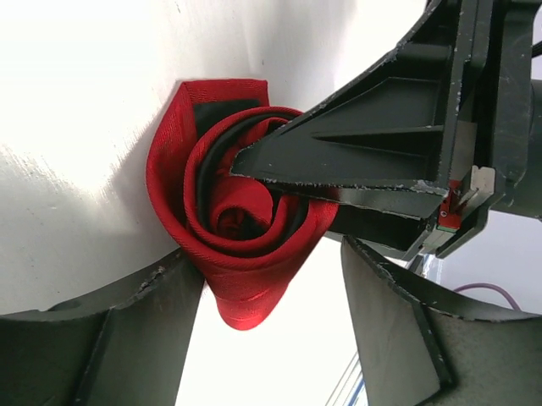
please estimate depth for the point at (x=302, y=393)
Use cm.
The point at (x=302, y=393) sits about 27.6 centimetres away.
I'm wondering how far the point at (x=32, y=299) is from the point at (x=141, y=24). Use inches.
Just about 3.7 inches.
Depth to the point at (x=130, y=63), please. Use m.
I'd estimate 0.111 metres.
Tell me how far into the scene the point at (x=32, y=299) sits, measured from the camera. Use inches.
Around 3.9 inches.
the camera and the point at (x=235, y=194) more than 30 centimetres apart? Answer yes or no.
No
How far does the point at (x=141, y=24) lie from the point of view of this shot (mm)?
Depth: 111 millimetres.
